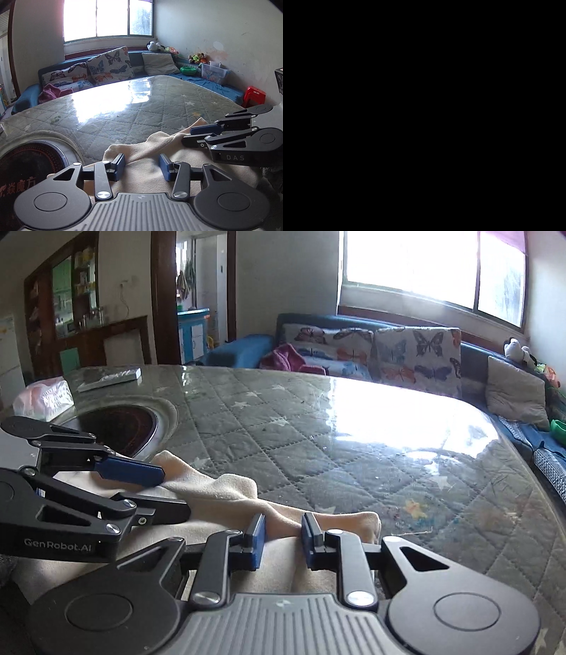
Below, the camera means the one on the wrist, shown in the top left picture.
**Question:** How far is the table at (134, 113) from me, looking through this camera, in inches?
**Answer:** 11.5 in

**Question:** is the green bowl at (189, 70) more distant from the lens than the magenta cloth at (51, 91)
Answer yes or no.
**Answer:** Yes

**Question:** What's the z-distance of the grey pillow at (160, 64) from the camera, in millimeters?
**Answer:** 1964 mm

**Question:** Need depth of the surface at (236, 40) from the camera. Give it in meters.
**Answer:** 1.254 m

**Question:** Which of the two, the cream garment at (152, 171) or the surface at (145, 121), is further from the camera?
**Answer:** The surface at (145, 121)

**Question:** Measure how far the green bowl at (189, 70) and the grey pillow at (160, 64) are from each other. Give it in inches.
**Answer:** 18.6 in

